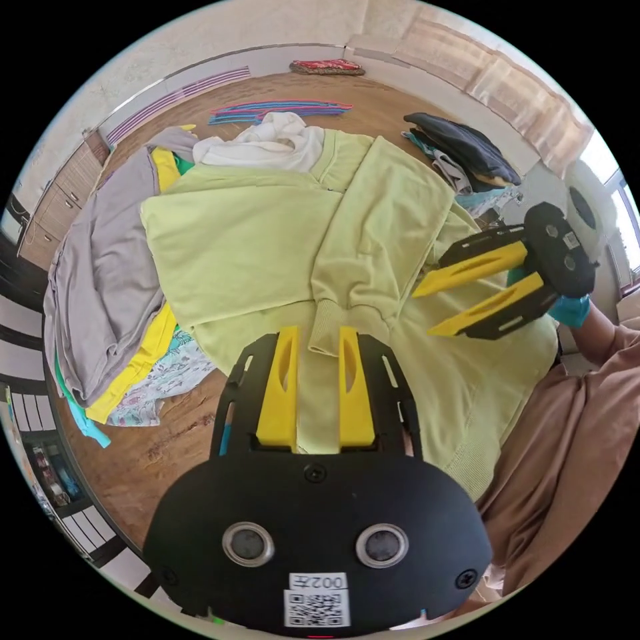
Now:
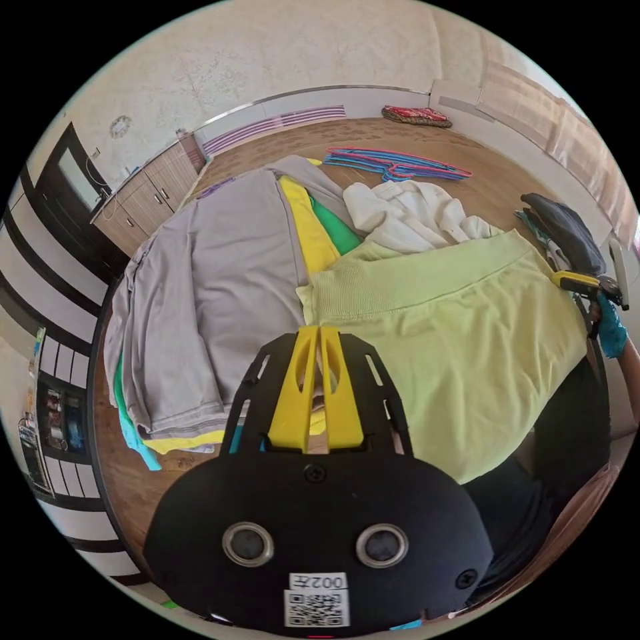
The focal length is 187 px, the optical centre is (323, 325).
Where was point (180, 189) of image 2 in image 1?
[87, 185]
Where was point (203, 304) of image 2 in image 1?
[98, 269]
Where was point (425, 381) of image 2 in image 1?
[246, 266]
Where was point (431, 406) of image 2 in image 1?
[256, 287]
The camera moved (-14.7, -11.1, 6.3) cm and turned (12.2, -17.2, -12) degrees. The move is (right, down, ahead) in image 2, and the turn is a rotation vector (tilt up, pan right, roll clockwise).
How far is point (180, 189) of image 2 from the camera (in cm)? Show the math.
Match in image 1: (87, 185)
Lens distortion: too large to triangulate
Depth by eye ≈ 114.7 cm
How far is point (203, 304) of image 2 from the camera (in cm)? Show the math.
Match in image 1: (98, 269)
Lens distortion: too large to triangulate
Depth by eye ≈ 30.0 cm
